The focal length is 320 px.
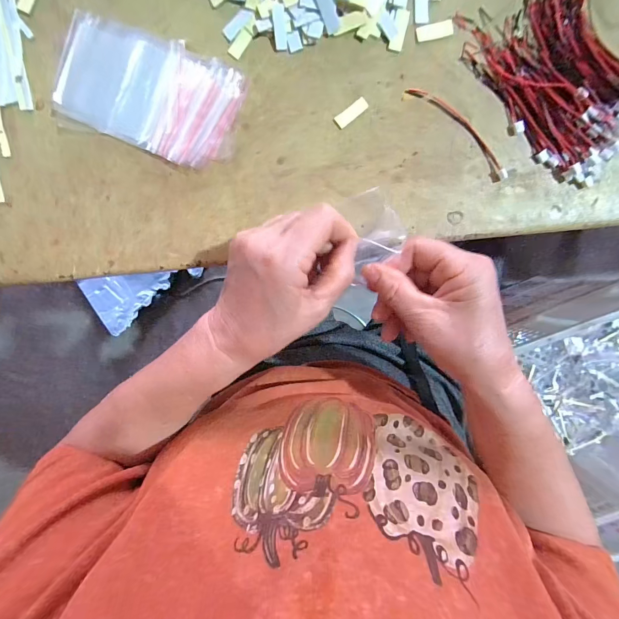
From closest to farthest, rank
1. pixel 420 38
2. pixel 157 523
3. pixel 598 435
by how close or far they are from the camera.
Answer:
pixel 157 523 → pixel 420 38 → pixel 598 435

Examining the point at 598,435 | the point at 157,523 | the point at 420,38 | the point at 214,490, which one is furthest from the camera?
the point at 598,435

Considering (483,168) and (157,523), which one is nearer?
(157,523)

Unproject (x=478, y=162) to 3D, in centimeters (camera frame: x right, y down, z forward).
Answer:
(13.8, -12.0, 26.3)

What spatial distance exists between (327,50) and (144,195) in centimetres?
19.0

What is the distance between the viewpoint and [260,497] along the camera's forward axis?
0.217 metres

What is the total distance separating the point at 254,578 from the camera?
168mm

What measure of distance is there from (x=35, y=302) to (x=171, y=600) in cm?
117.5

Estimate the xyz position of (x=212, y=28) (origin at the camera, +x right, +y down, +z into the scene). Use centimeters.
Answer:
(-7.8, -22.5, 25.7)

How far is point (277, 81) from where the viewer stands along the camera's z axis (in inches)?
10.30

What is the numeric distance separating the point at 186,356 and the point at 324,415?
12.6cm

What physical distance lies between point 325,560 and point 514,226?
27.9 cm

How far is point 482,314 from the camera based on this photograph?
0.202 metres

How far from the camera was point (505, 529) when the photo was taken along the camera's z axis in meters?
0.226

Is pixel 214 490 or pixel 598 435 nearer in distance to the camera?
pixel 214 490

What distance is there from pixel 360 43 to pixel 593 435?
2.857 ft

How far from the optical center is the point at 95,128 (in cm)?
26.7

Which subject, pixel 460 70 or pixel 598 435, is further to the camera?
pixel 598 435

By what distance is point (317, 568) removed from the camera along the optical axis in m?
0.172

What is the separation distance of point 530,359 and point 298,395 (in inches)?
24.30

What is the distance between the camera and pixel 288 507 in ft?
0.690

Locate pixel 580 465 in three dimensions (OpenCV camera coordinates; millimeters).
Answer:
(535, 309, 635)

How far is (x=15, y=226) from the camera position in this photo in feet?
0.904
